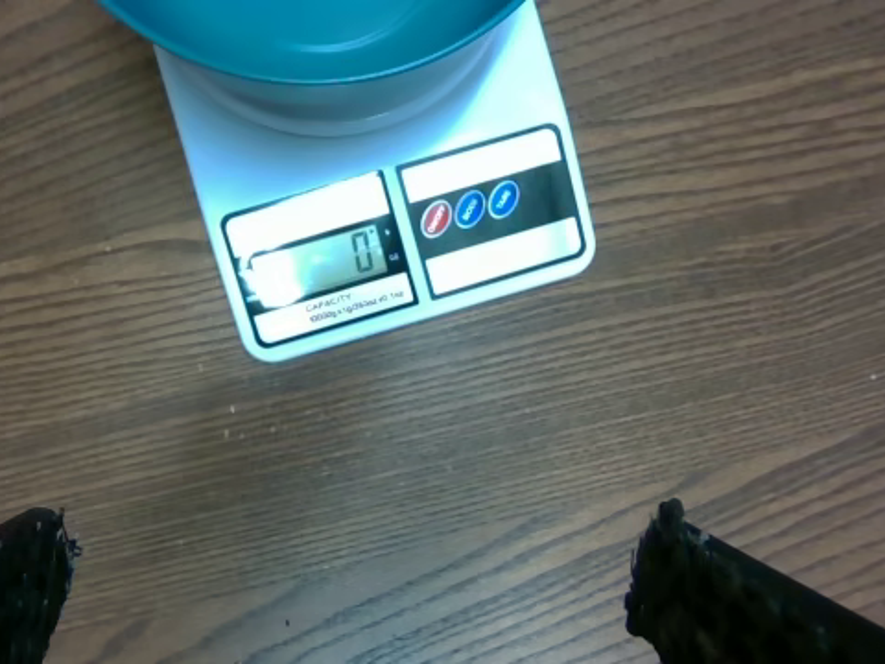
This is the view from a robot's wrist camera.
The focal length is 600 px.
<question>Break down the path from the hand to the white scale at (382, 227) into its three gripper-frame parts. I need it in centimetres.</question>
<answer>Right: 0.9 cm, up: 0.4 cm, forward: 16.6 cm</answer>
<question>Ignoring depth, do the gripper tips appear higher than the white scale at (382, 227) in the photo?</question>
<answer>No</answer>
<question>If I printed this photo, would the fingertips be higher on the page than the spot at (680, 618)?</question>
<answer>Yes</answer>
